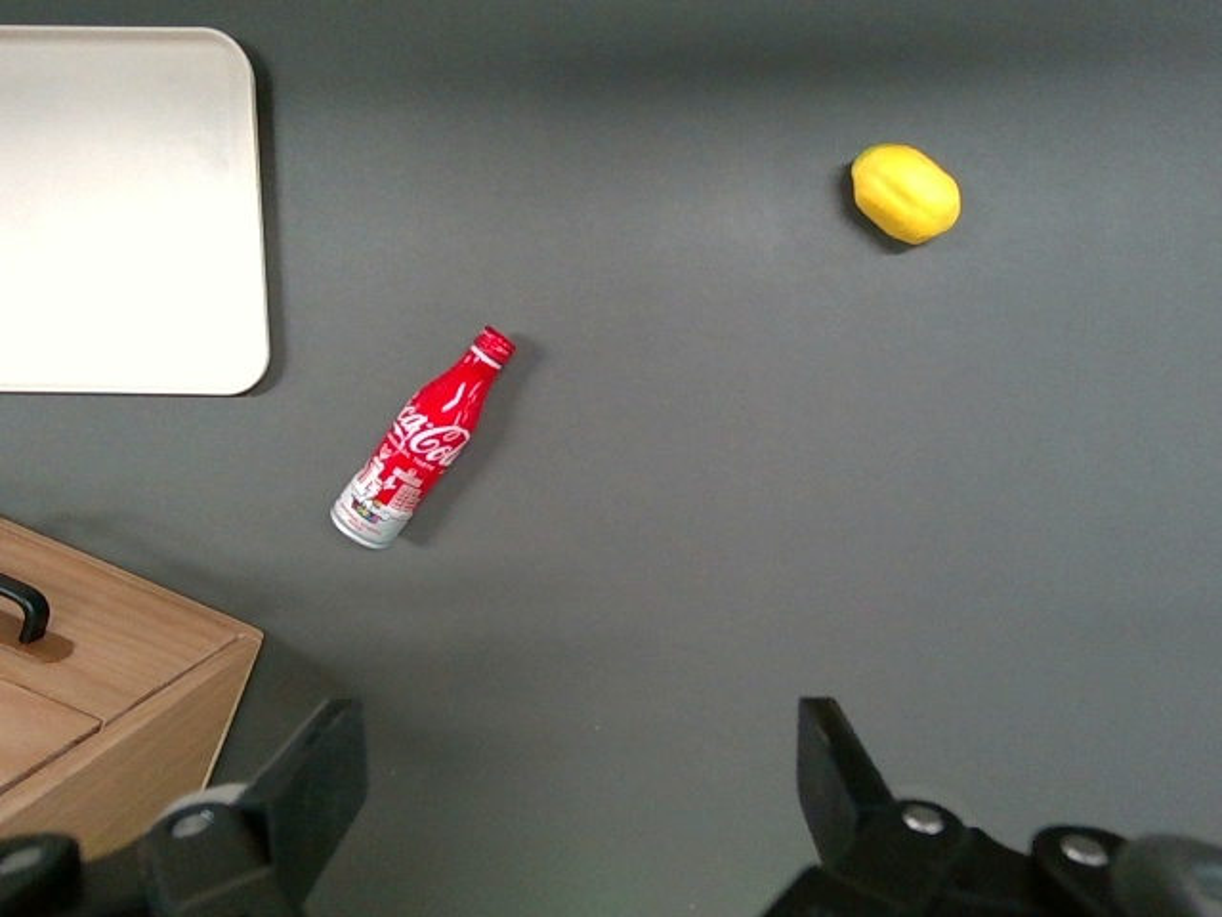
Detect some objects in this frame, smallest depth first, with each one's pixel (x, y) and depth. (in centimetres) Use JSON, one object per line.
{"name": "wooden box", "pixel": [128, 698], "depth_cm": 45.5}
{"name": "yellow lemon", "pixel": [900, 188], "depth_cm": 50.0}
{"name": "red coca-cola bottle", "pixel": [430, 432], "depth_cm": 52.6}
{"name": "white tray", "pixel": [132, 245], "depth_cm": 56.6}

